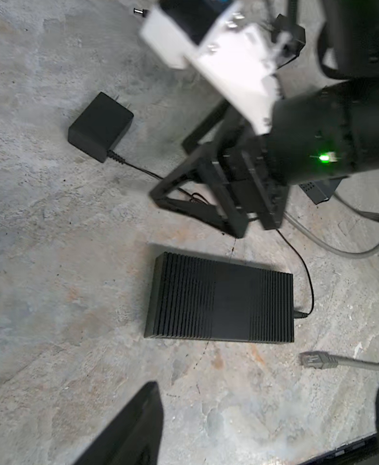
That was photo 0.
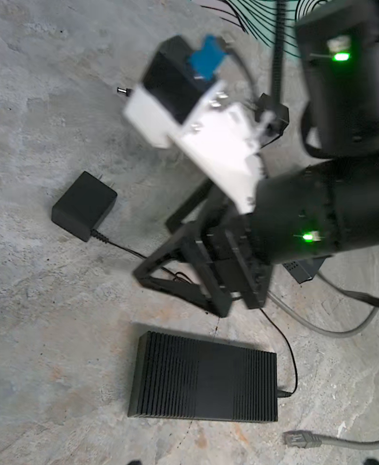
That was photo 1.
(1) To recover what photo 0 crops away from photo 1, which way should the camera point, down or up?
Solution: Up
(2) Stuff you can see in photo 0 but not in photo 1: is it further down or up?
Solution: Down
